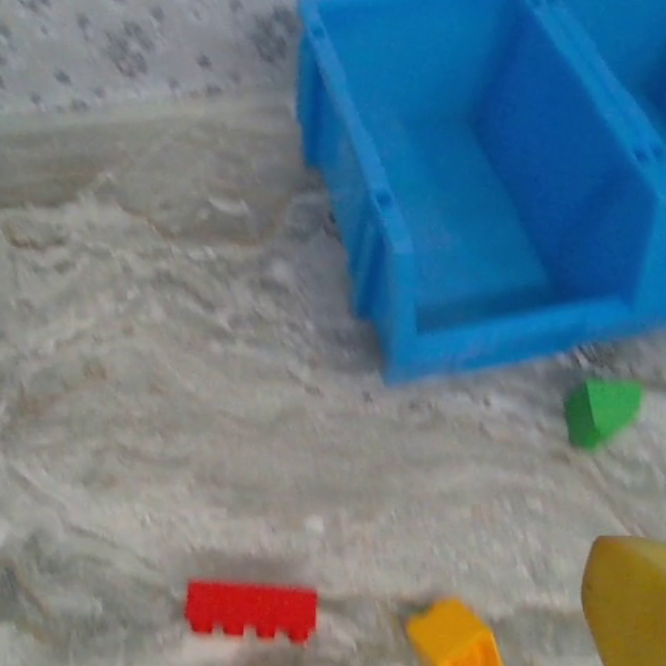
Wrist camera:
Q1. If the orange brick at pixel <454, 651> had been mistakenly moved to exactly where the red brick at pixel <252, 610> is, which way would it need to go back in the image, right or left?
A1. right

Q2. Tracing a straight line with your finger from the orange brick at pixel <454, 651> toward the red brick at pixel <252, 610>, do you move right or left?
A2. left

